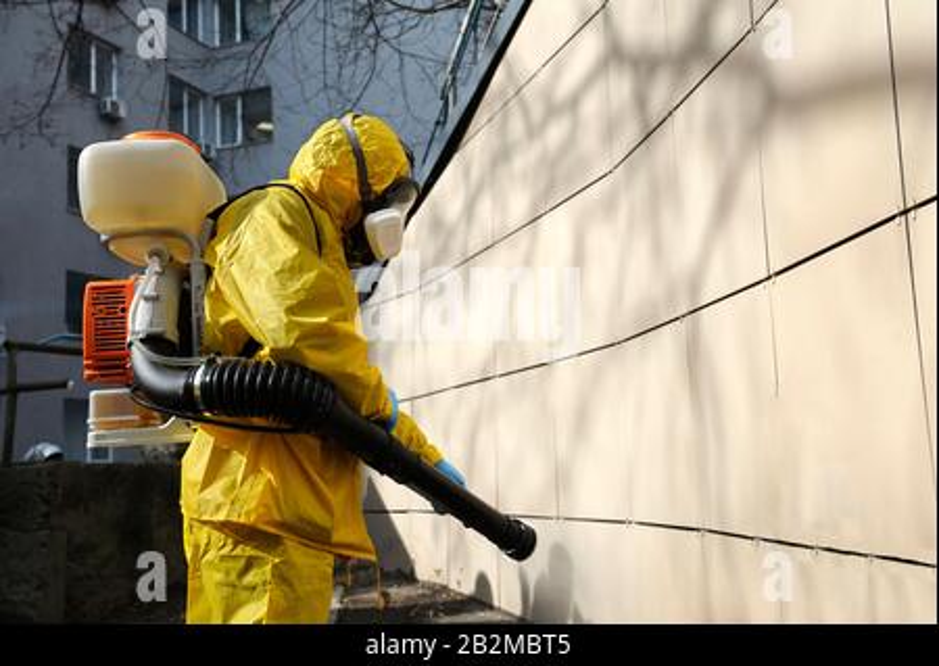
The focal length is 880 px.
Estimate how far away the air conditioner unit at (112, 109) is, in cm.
1004.3
